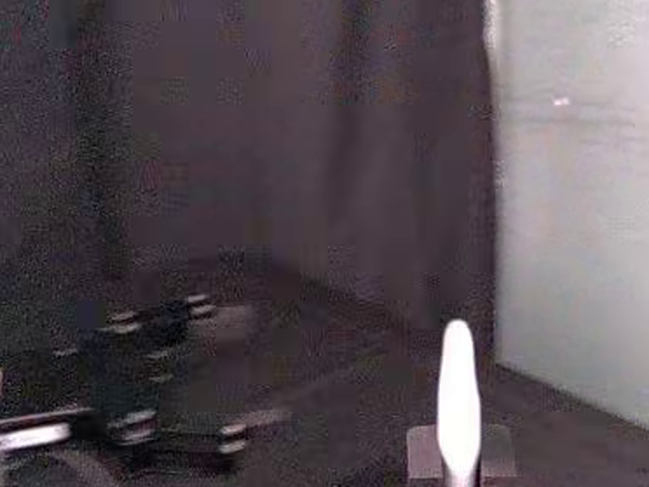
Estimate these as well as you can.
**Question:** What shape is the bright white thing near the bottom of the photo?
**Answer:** It is a tall, narrow shape with a rounded top.

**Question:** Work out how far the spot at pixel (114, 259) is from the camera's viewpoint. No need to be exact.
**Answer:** 33 in

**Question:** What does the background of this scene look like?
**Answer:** Most of it is covered by dark fabric-like material, with a pale panel on the right side.

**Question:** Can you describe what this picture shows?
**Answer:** It is a dim, blurry view of a dark area with black equipment at the lower left, a bright white upright object at the bottom, and a pale panel on the right.

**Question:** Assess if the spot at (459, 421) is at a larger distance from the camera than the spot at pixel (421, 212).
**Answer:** no

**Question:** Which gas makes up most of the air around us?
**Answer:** Nitrogen

